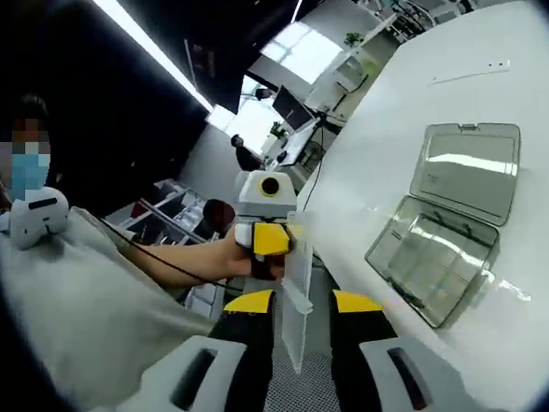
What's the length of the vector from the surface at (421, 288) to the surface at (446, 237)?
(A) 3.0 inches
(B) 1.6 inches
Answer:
(A)
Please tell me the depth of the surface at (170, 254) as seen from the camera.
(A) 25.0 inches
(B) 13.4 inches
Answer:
(B)
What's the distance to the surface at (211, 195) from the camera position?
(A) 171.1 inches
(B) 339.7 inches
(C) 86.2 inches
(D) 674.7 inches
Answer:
(A)
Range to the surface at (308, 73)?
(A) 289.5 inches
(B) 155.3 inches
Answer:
(B)
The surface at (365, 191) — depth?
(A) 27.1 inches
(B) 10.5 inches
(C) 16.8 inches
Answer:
(C)
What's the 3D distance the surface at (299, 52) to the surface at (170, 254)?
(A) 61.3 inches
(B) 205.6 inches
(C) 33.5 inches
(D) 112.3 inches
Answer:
(B)
